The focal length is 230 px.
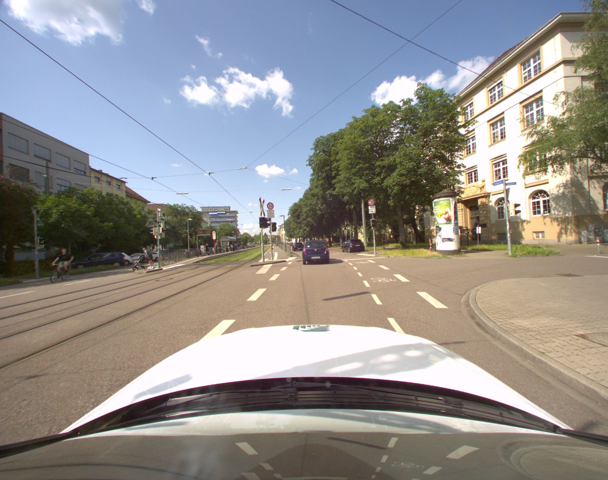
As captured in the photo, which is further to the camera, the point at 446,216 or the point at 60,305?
the point at 446,216

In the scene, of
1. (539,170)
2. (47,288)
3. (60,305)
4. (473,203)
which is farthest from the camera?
(473,203)

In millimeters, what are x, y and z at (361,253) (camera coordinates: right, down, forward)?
(5311, 1421, 22802)

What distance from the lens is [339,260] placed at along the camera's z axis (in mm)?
16076

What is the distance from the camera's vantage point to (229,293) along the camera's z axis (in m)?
6.87

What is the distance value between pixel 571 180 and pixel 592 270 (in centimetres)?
1563

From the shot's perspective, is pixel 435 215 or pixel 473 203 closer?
pixel 435 215

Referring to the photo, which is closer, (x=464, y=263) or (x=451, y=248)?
(x=464, y=263)

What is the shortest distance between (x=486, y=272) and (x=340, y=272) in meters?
5.74

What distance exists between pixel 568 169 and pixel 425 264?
17.5 metres

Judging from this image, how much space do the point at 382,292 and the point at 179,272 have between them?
12231 millimetres

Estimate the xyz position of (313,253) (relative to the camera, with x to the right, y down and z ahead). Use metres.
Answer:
(0.29, 0.90, 13.73)

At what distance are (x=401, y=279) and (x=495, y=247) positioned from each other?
1447cm

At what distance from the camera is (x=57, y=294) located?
27.5 ft

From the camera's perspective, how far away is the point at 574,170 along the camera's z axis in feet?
51.3

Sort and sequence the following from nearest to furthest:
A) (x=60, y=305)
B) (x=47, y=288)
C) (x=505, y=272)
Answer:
(x=60, y=305)
(x=505, y=272)
(x=47, y=288)

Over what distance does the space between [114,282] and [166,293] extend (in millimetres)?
5832

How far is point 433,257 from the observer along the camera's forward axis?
46.1ft

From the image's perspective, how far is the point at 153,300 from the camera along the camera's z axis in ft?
21.1

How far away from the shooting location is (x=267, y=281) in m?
8.82

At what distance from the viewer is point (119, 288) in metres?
8.99

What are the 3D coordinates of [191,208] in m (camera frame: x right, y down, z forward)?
(-30.11, -7.72, 58.47)

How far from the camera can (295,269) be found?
1204 centimetres
